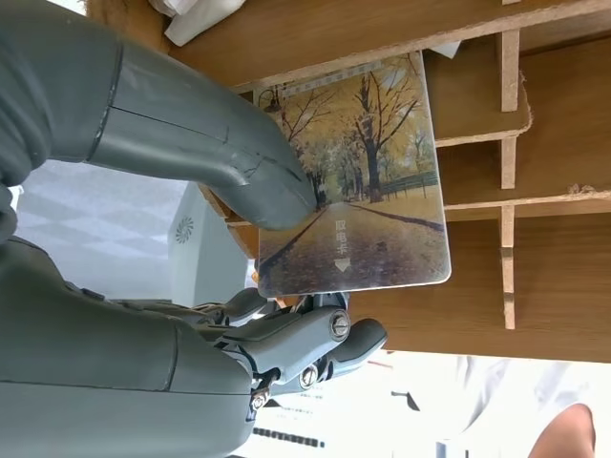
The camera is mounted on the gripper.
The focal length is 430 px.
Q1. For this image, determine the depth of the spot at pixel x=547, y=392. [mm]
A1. The distance between the lens and the spot at pixel x=547, y=392 is 701 mm.

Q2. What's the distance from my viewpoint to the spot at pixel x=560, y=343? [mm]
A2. The scene depth at the spot at pixel x=560, y=343 is 181 mm.

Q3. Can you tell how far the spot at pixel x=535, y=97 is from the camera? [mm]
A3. The photo places the spot at pixel x=535, y=97 at a depth of 144 mm.

